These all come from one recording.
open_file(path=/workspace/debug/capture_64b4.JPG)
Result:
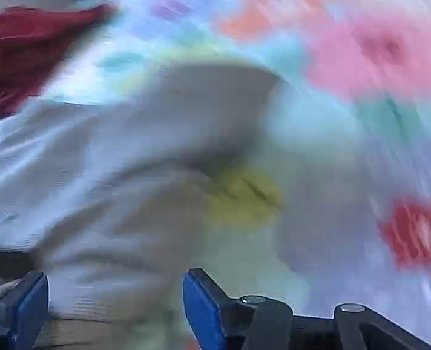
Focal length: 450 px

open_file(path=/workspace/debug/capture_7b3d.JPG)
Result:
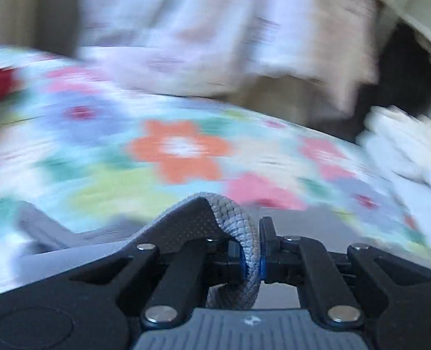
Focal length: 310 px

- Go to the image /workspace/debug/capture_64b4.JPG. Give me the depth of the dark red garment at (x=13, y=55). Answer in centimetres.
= 58.4
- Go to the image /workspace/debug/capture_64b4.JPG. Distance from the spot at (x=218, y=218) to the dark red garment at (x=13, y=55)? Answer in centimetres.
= 46.7
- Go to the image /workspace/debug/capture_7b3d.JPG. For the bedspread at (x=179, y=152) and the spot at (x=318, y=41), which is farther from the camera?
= spot at (x=318, y=41)
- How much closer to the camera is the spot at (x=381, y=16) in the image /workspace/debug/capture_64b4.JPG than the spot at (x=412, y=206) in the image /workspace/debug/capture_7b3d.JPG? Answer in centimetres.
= 17.5
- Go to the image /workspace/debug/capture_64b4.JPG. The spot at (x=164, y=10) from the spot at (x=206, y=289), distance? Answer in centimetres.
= 59.8
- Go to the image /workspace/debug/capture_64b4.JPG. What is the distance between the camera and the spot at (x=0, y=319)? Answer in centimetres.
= 8.9
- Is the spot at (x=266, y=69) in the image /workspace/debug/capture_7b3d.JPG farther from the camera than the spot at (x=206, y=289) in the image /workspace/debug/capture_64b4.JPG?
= yes
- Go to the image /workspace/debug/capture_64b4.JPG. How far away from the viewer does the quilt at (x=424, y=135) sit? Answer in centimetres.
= 27.5
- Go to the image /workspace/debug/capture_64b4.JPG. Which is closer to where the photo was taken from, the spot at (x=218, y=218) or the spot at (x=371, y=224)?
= spot at (x=371, y=224)
